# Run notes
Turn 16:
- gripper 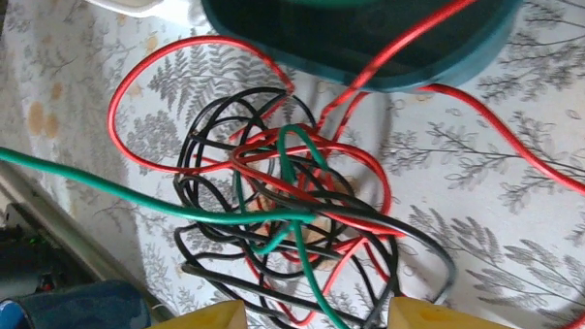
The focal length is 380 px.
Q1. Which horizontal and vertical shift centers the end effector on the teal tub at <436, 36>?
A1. right 64 mm, then up 53 mm

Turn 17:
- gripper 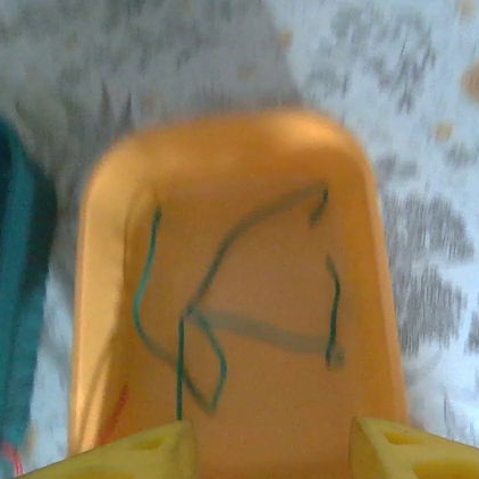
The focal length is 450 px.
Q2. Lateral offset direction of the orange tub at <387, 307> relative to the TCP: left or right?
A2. right

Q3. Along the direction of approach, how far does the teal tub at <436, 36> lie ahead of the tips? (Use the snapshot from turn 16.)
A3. ~138 mm

